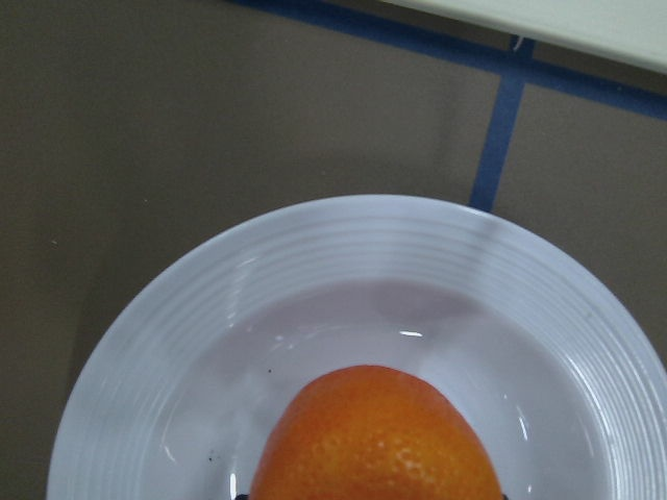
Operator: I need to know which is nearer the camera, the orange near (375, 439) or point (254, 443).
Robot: the orange near (375, 439)
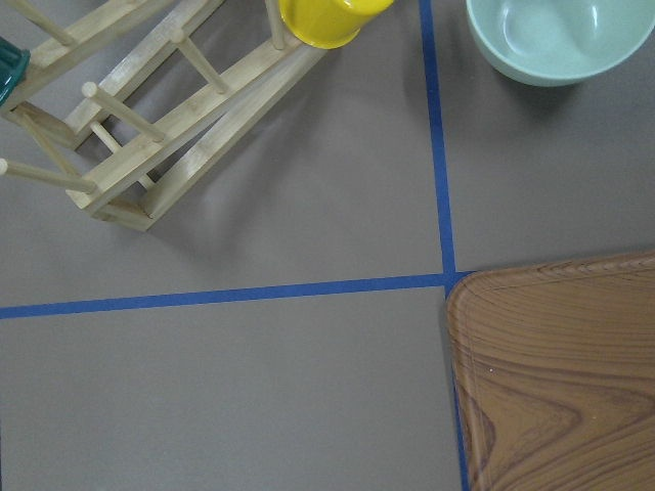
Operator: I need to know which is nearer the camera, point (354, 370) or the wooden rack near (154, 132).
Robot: the wooden rack near (154, 132)
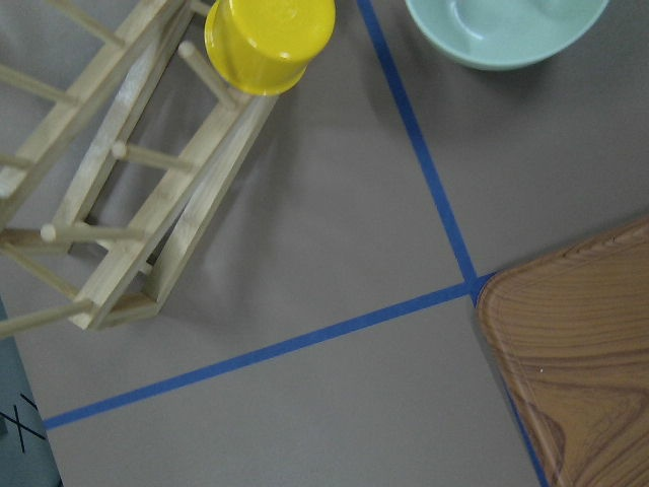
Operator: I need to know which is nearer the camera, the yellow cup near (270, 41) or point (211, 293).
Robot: the yellow cup near (270, 41)
